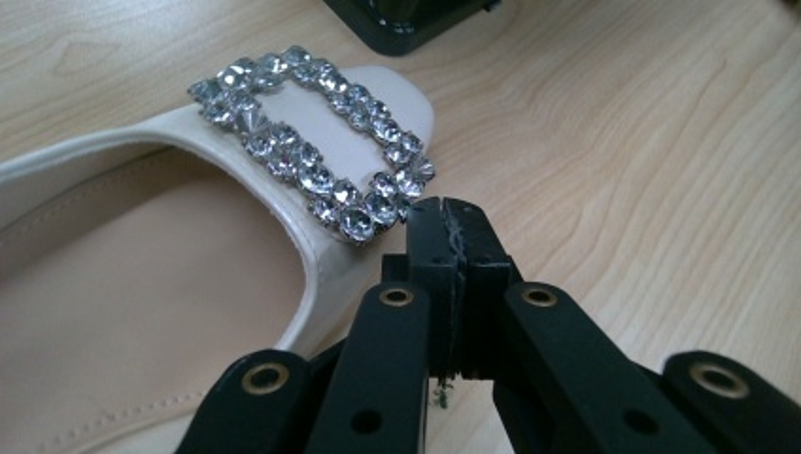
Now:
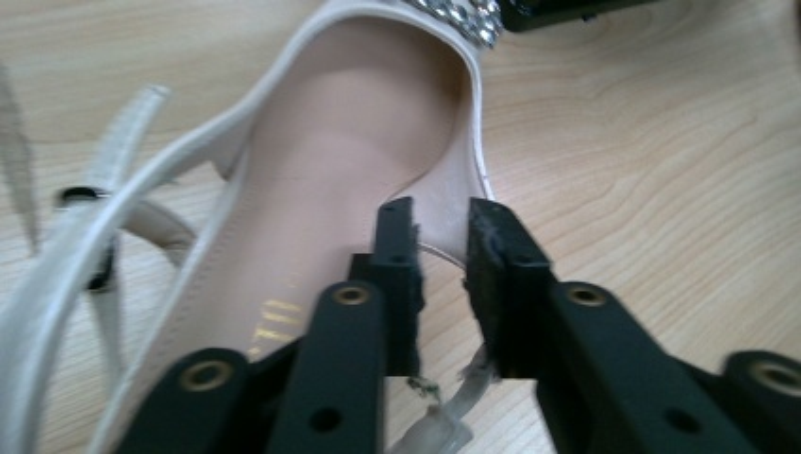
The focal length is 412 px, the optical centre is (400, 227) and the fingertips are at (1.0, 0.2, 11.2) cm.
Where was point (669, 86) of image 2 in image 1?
[614, 57]
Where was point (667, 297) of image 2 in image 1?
[691, 342]
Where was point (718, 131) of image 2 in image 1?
[687, 94]
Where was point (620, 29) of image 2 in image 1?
[534, 6]
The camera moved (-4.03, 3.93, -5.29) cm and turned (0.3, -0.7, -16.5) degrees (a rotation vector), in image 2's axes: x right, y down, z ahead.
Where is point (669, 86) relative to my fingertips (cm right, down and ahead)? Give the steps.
Same point in image 1: (614, 57)
Lens distortion: small
With the camera's turn undone = (614, 57) rotated by (-0.3, 0.7, 16.5) degrees = (659, 127)
Parallax in y = 127 - 86 = 41 px
Pixels from centre = 127 - 227 = -100 px
Depth = (focal length * move down - pixels from centre * move ahead) / parallax = (412 * 3.93 - (-100) * (-5.29)) / 41 = (1619.16 - 529) / 41 = 1090.16 / 41 = 26.6 cm
Right of the camera ≈ 17.6 cm
Down from the camera ≈ -9.2 cm
Offset = (right, down, depth) - fingertips = (17.6, -9.2, 26.6) - (1.0, 0.2, 11.2) = (16.6, -9.4, 15.4) cm
Between the fingers? no
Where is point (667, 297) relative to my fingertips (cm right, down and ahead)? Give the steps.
Same point in image 1: (691, 342)
Lens distortion: small
With the camera's turn undone = (691, 342) rotated by (-0.3, 0.7, 16.5) degrees = (654, 425)
Parallax in y = 425 - 297 = 128 px
Pixels from centre = 425 - 227 = 198 px
Depth = (focal length * move down - pixels from centre * move ahead) / parallax = (412 * 3.93 - 198 * (-5.29)) / 128 = (1619.16 - (-1047.42)) / 128 = 2666.58 / 128 = 20.8 cm
Right of the camera ≈ 13.6 cm
Down from the camera ≈ 3.6 cm
Offset = (right, down, depth) - fingertips = (13.6, 3.6, 20.8) - (1.0, 0.2, 11.2) = (12.6, 3.4, 9.6) cm
Between the fingers? no
